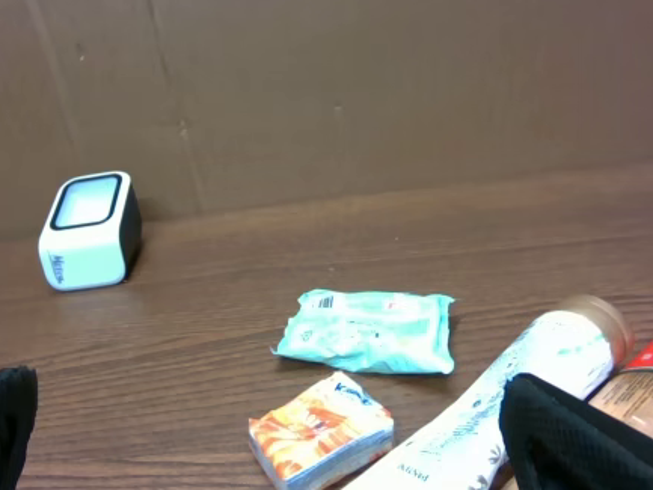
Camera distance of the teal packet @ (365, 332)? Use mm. About 351 millimeters.
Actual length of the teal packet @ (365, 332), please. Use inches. About 4.6 inches.
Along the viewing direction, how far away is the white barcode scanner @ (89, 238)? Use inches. About 20.3 inches.
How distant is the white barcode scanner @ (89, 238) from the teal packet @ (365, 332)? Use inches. About 12.3 inches.
